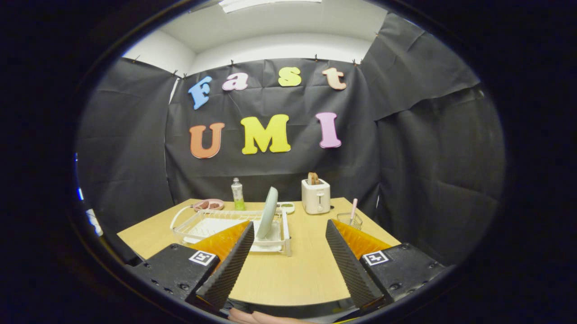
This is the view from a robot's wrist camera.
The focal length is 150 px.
- Depth estimate for the point at (368, 91), please. I need it in mm.
- 1002 millimeters
- depth from camera for the point at (183, 158)
I need it in mm.
- 974 millimeters
- Depth estimate for the point at (251, 192), please. I need it in mm.
- 1060 millimeters
- Depth comparison between the light wooden table at (293, 270) and the point at (347, 180): which is farther?
- the point at (347, 180)
- 700 millimeters — is the point at (391, 166) closer than that to the camera?
- no
- please estimate depth for the point at (262, 176)
I need it in mm.
- 1064 millimeters
